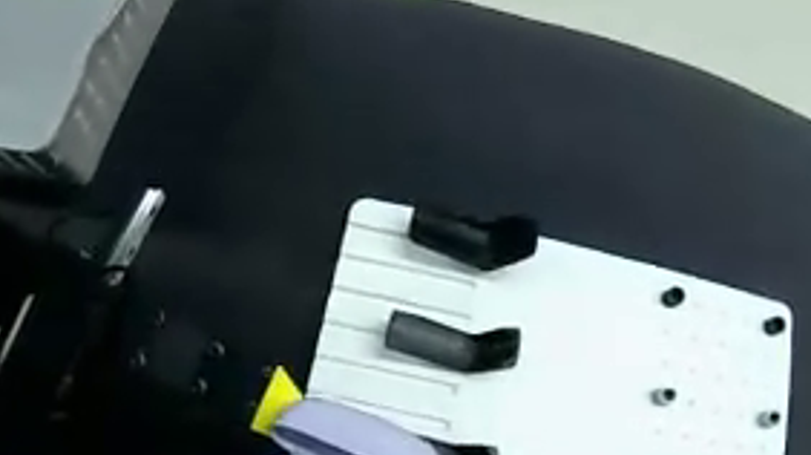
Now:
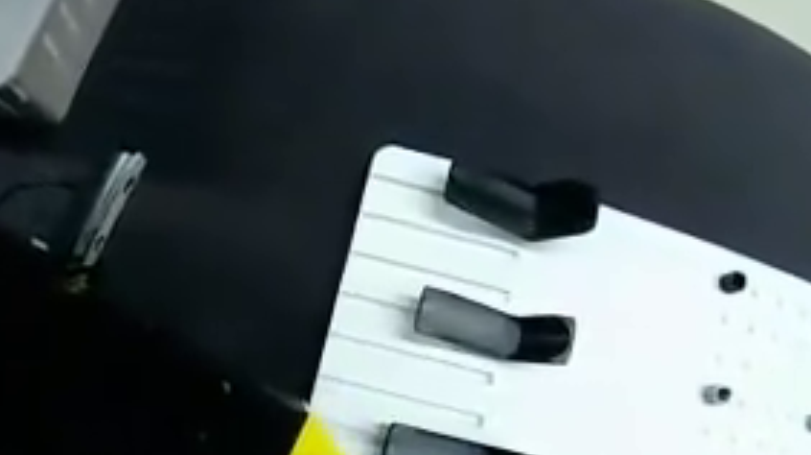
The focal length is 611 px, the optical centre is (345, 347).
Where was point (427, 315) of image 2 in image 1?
[396, 334]
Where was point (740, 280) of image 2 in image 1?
[679, 295]
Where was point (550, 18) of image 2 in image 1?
[503, 81]
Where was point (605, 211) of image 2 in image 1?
[543, 241]
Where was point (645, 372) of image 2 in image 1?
[594, 379]
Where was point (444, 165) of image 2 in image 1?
[407, 211]
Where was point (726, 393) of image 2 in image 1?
[672, 394]
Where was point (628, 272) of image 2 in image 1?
[574, 291]
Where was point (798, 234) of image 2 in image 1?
[744, 252]
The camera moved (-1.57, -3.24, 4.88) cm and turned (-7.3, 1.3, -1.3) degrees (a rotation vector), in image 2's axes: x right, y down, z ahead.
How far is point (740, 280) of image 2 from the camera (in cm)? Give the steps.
In image 1: (679, 295)
Lens distortion: too large to triangulate
Estimated depth: about 26.9 cm
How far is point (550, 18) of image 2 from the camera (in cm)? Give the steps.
In image 1: (503, 81)
Lens distortion: too large to triangulate
Estimated depth: about 30.2 cm
